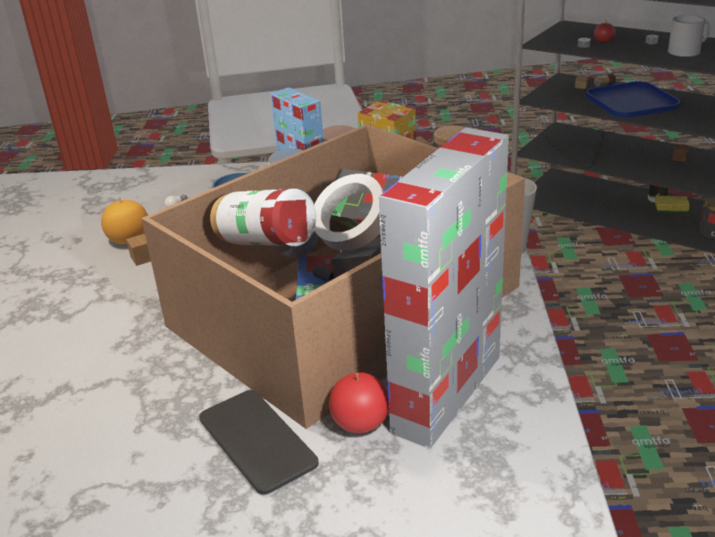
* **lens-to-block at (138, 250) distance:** 127.2 cm.
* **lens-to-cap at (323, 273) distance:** 104.9 cm.
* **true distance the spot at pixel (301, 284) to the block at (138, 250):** 34.4 cm.
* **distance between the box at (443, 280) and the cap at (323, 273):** 25.9 cm.
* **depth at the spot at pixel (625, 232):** 259.8 cm.
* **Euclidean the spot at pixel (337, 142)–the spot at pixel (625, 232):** 162.2 cm.
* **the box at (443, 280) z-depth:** 82.5 cm.
